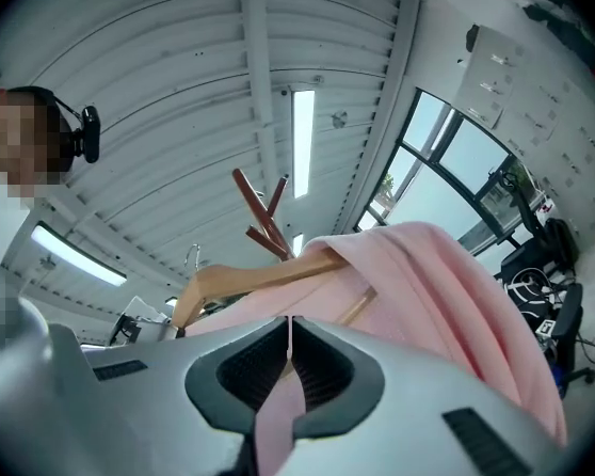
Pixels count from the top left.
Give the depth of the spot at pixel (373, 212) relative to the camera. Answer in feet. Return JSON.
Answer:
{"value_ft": 10.6}
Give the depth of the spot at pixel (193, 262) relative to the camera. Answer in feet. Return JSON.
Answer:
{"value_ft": 7.0}
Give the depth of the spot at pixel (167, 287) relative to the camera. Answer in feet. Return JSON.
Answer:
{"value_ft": 7.0}
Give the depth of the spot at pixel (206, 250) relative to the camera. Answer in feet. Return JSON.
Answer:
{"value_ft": 6.9}
